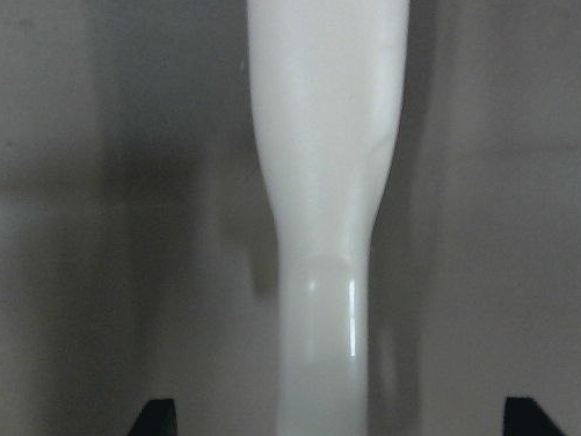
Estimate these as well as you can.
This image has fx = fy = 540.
Question: Find the depth of the point at [568, 222].
(A) 29 cm
(B) 19 cm
(C) 9 cm
(D) 13 cm
Answer: B

Question: From this vantage point, how far off is the point at [165, 102]?
(A) 10 cm
(B) 18 cm
Answer: B

Question: Please tell me the depth of the point at [414, 390] as seen from the camera.
(A) 10 cm
(B) 21 cm
(C) 44 cm
Answer: B

Question: The point at [213, 102] is less than 28 cm from camera, true?
(A) Yes
(B) No
Answer: A

Question: Tell me the distance between the camera and the point at [149, 259].
(A) 20 cm
(B) 4 cm
(C) 9 cm
Answer: A

Question: Depth of the point at [489, 269] from the viewer?
(A) 20 cm
(B) 37 cm
Answer: A

Question: Less than 10 cm from the camera: is that where the point at [123, 347] is?
(A) Yes
(B) No
Answer: B

